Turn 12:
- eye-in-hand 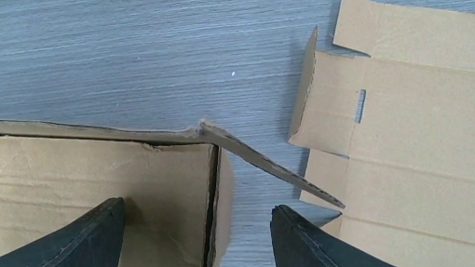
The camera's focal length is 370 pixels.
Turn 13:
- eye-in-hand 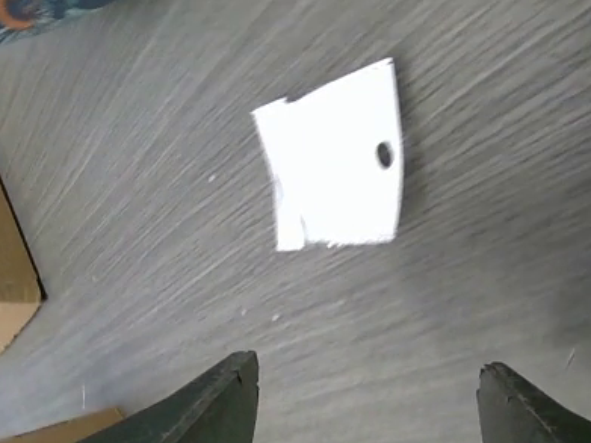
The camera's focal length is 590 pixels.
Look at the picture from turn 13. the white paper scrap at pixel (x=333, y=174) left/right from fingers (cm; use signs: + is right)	-1.2
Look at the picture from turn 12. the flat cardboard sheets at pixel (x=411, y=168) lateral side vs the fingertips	right
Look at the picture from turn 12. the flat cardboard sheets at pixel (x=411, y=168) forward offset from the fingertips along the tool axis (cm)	11.2
